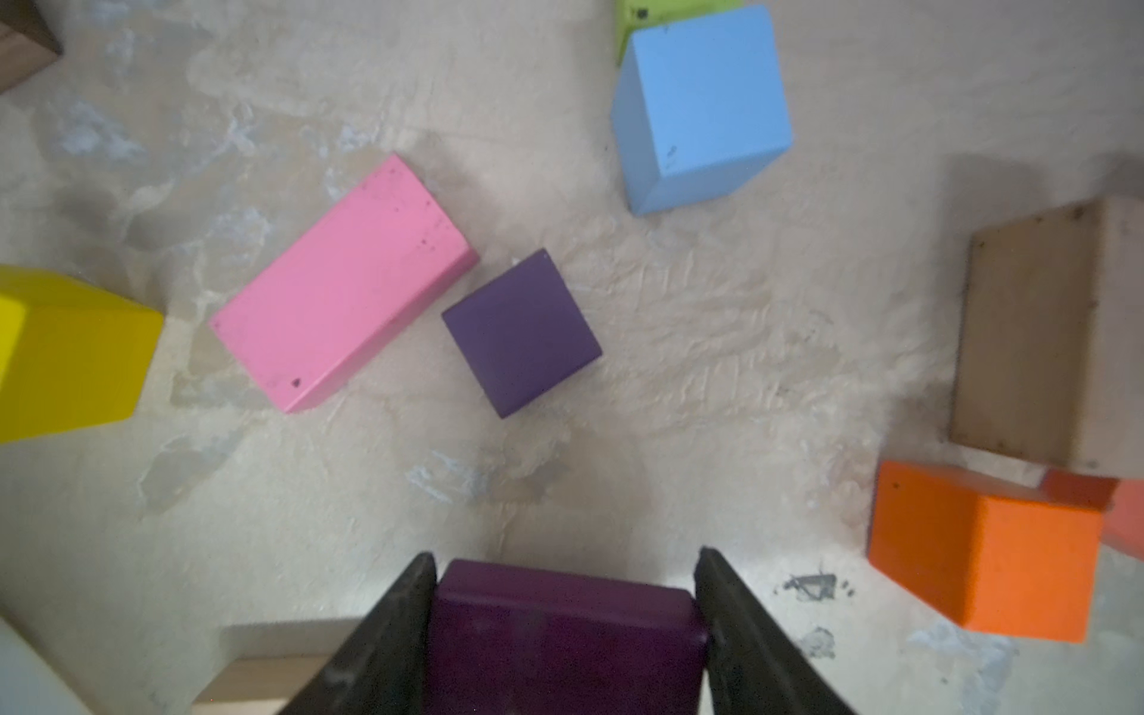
Input: In image pixels, stepping by dx = x of the purple cube at (518, 326) minus x of the pink bar moves you which way, right or left?
Output: right
Input: Suppose the image is rotated so its left edge becomes the top edge. Would the pink bar be below or above the purple cube at (518, 326)?
Output: above
